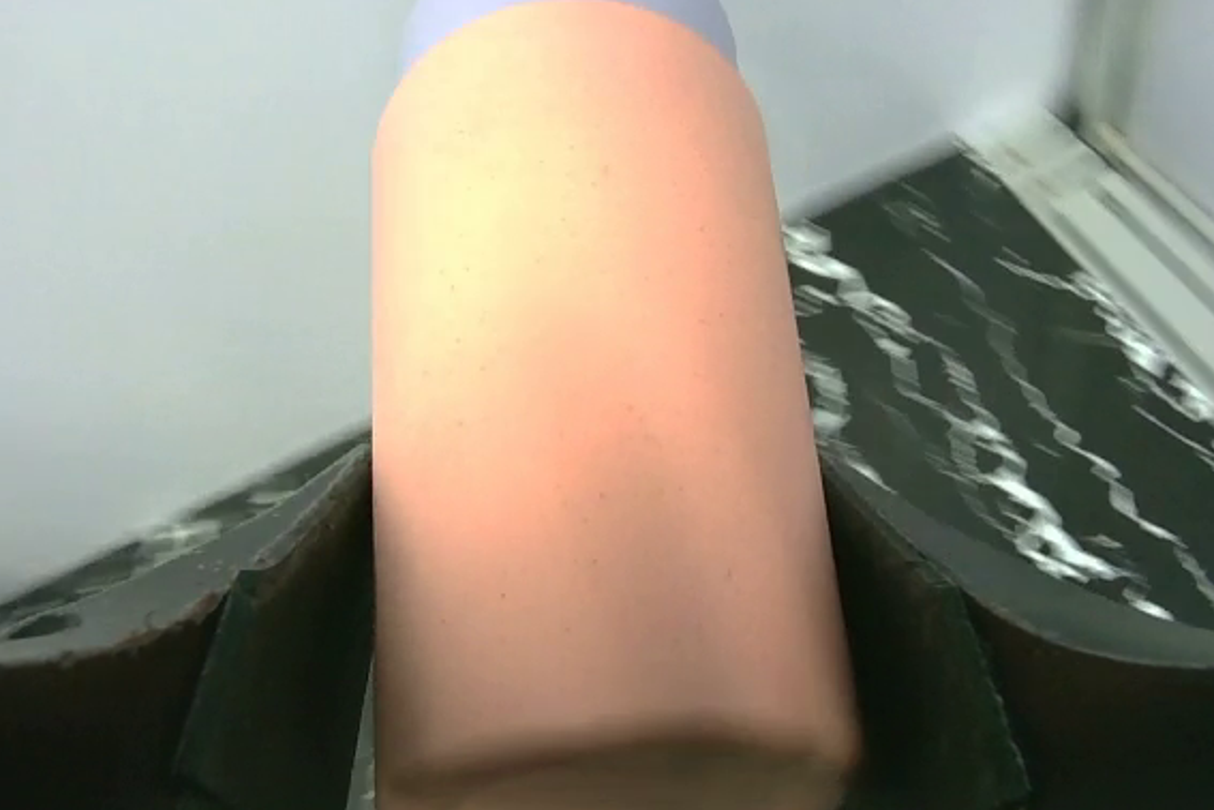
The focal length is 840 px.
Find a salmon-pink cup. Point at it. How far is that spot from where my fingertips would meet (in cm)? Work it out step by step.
Where the fingertips would meet: pixel (598, 472), depth: about 14.9 cm
Salmon-pink cup: pixel (615, 676), depth: about 9.0 cm
Forward = object depth - fingertip depth = 9.0 - 14.9 = -5.9 cm
Right of the fingertips: about 0.3 cm
Down from the fingertips: about 1.4 cm
Straight-line distance = sqrt(forward^2 + right^2 + down^2) = sqrt((-5.9)^2 + 0.3^2 + 1.4^2) = 6.1 cm
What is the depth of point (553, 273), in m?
0.112
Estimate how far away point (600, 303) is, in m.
0.110
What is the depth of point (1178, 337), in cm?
42.2
